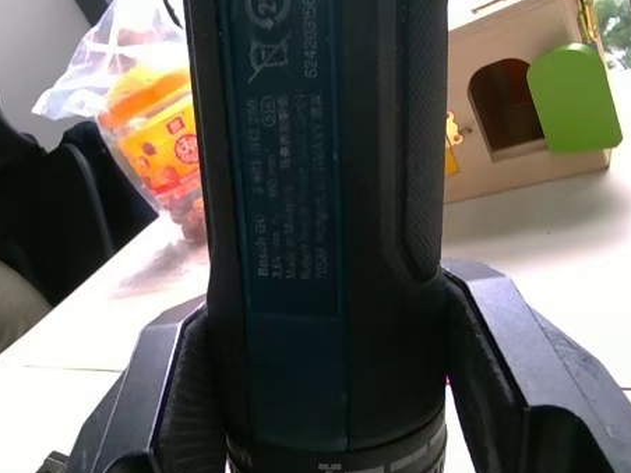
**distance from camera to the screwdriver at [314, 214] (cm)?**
6.9 cm

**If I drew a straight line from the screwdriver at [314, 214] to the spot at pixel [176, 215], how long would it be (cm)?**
64.4 cm

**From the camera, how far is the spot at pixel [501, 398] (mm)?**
63 mm

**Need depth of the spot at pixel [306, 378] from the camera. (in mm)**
76 mm

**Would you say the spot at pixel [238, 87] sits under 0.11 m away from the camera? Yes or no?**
yes

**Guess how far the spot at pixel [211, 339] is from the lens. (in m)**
0.081 m

